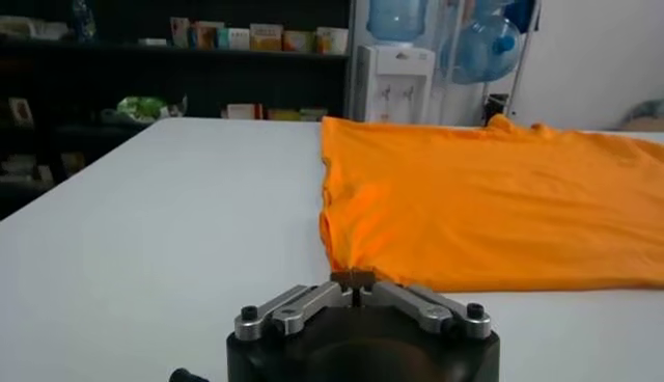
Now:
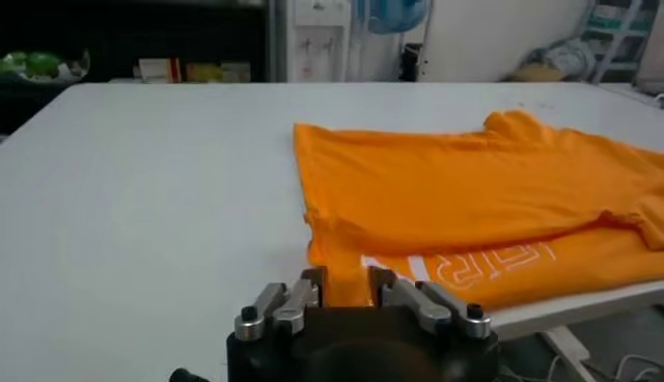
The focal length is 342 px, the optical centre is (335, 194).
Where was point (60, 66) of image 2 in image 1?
[162, 109]
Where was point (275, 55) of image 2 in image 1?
[354, 103]
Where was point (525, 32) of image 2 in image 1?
[632, 83]
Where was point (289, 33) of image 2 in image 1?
[370, 81]
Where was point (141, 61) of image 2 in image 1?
[229, 106]
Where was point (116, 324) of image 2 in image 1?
out of view
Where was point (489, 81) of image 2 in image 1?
hidden
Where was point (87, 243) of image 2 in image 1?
[128, 292]
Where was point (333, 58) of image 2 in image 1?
[413, 106]
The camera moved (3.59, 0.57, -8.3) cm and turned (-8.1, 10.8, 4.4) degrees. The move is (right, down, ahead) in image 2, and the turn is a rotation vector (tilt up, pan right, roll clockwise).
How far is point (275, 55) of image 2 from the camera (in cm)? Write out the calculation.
Match in image 1: (354, 103)
Lens distortion: small
Without the rotation = (354, 103) rotated by (8.1, -10.8, -4.4) degrees = (279, 49)
Parallax in y = 49 - 55 = -6 px, too small to triangulate
Estimated depth ≈ 171.2 cm
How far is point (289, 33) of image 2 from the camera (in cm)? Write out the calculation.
Match in image 1: (370, 81)
Lens distortion: small
Without the rotation = (370, 81) rotated by (8.1, -10.8, -4.4) degrees = (294, 24)
Parallax in y = 24 - 33 = -9 px, too small to triangulate
Estimated depth ≈ 148.9 cm
